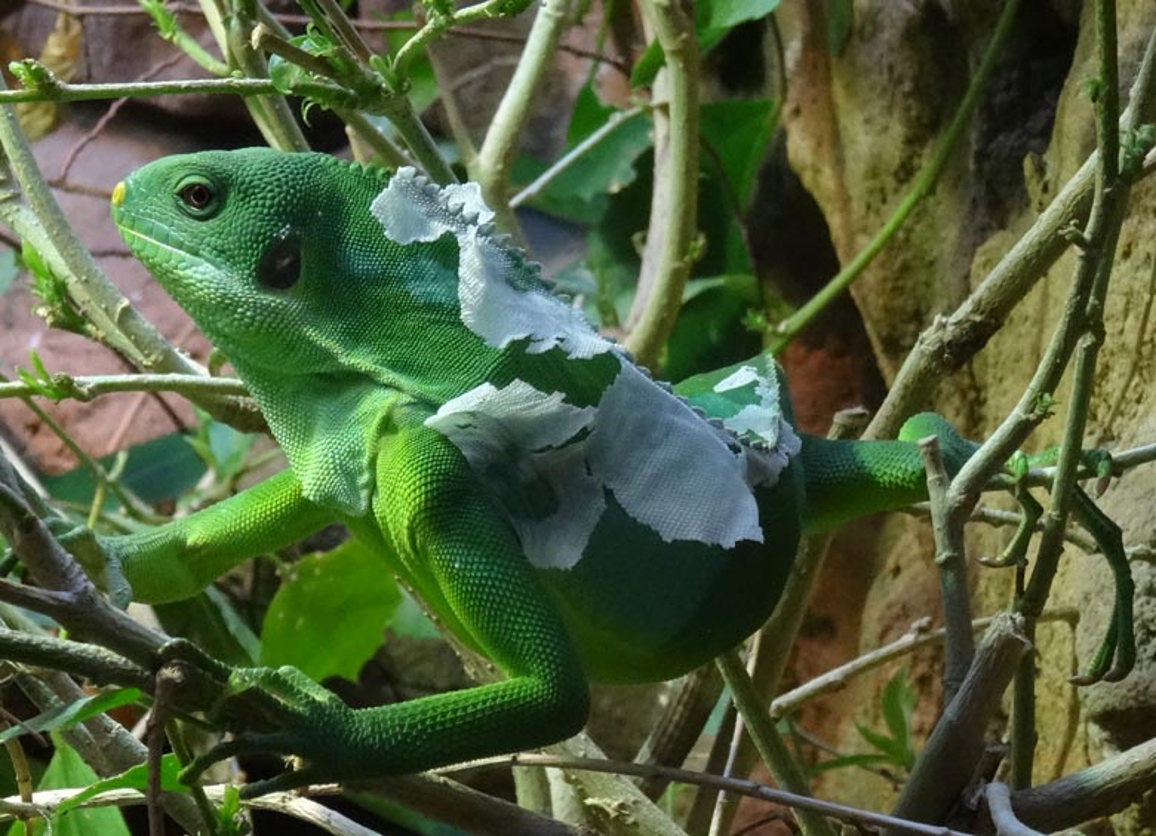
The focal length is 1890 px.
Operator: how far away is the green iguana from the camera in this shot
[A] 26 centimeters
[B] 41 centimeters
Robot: [B] 41 centimeters
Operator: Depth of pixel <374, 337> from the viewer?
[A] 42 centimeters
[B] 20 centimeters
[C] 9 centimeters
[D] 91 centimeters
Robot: [A] 42 centimeters
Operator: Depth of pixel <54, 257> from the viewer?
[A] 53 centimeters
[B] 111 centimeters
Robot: [A] 53 centimeters
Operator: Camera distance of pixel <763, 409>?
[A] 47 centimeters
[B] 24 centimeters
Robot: [A] 47 centimeters
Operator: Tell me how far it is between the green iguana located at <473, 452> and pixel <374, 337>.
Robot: 4 centimeters.
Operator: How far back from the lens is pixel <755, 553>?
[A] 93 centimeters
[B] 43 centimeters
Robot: [B] 43 centimeters
